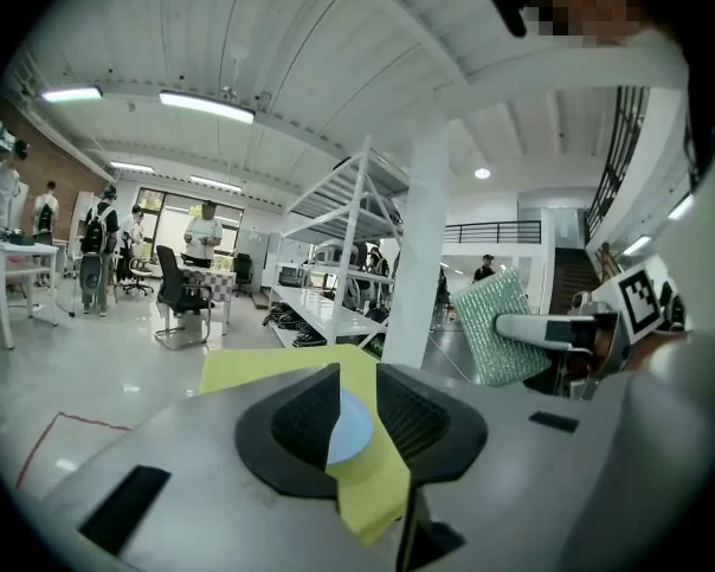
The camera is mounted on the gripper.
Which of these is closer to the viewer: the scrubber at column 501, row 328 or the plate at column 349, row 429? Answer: That's the scrubber.
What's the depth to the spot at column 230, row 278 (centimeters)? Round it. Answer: The camera is 189 cm from the spot at column 230, row 278.
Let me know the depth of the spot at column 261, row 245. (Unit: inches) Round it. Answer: I'd say 191 in.
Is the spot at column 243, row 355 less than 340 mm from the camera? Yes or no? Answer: no
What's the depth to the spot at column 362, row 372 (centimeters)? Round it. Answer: Looks like 62 cm.
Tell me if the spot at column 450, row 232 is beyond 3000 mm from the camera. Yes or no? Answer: yes
